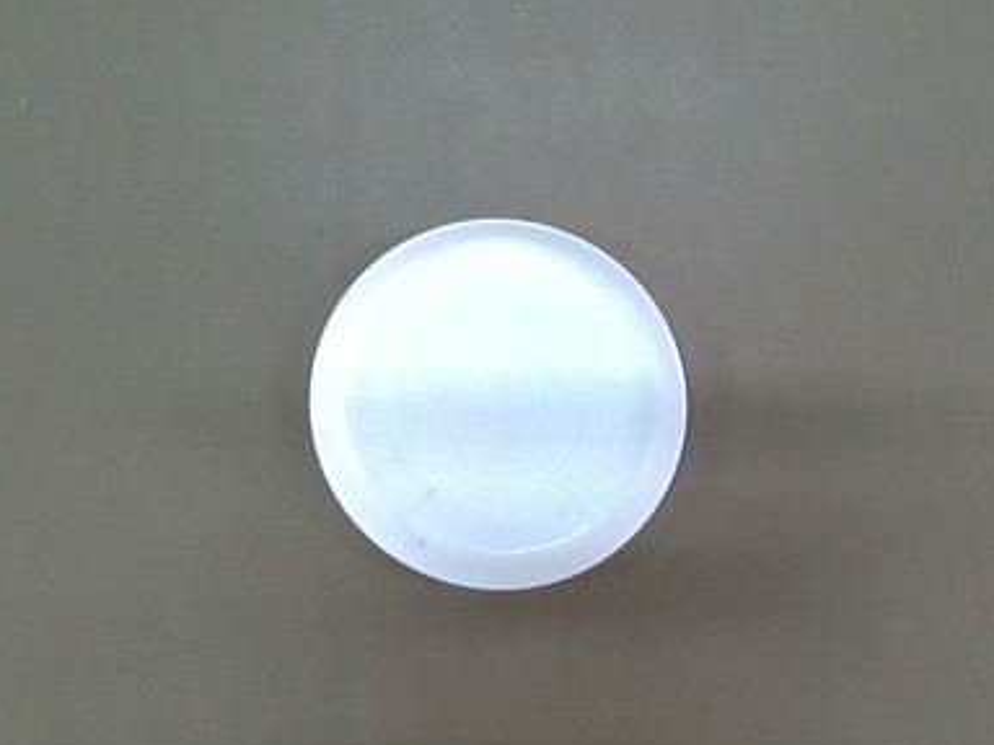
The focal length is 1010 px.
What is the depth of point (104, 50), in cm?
46.9
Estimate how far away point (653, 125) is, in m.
0.48
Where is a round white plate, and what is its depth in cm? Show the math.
Pixel: (498, 378)
Edge pixels: (311, 404), (684, 404)
Span in the image = 684 − 311 = 373 px
Physical span ≈ 18.4 cm
Depth = focal length × physical span / span in the image = 1010 × 18.4 / 373 = 49.8 cm
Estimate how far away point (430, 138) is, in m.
0.48
